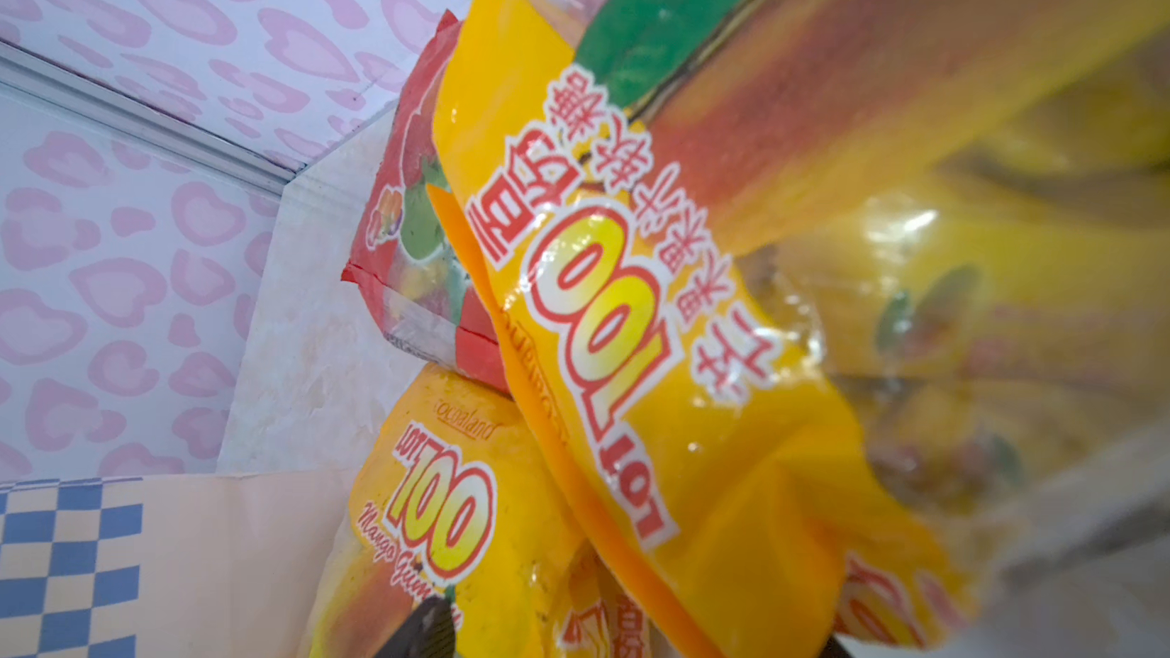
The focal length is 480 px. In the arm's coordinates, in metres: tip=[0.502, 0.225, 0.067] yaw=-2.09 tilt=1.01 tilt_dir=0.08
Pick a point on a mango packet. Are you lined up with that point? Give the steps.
Mango packet: pixel (461, 525)
Where the gripper would land if lowered straight down: (728, 591)
Error right in the picture ~ -0.048 m
Error up in the picture ~ 0.016 m
Picture right, in the arm's axes = (cos(yaw), sin(yaw)) = (cos(-2.09), sin(-2.09)) = (-0.496, -0.868)
Picture up, in the arm's axes = (-sin(yaw), cos(yaw)) = (0.868, -0.496)
Move = error right * picture right + error up * picture up = -0.048 * (-0.496, -0.868) + 0.016 * (0.868, -0.496) = (0.038, 0.034) m
Goal = tip + move = (0.502, 0.225) + (0.038, 0.034) = (0.540, 0.259) m
Distance to move = sqrt(0.038**2 + 0.034**2) = 0.051 m
Lined up (within 0.02 m)? 0.051 >= 0.02, so no
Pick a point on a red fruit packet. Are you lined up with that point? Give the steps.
Red fruit packet: pixel (408, 274)
Where the gripper would land if lowered straight down: (728, 591)
Error right in the picture ~ -0.090 m
Error up in the picture ~ 0.098 m
Picture right, in the arm's axes = (cos(yaw), sin(yaw)) = (cos(-2.09), sin(-2.09)) = (-0.496, -0.868)
Picture up, in the arm's axes = (-sin(yaw), cos(yaw)) = (0.868, -0.496)
Move = error right * picture right + error up * picture up = -0.090 * (-0.496, -0.868) + 0.098 * (0.868, -0.496) = (0.130, 0.030) m
Goal = tip + move = (0.502, 0.225) + (0.130, 0.030) = (0.632, 0.255) m
Distance to move = sqrt(0.130**2 + 0.030**2) = 0.133 m
Lined up (within 0.02 m)? 0.133 >= 0.02, so no
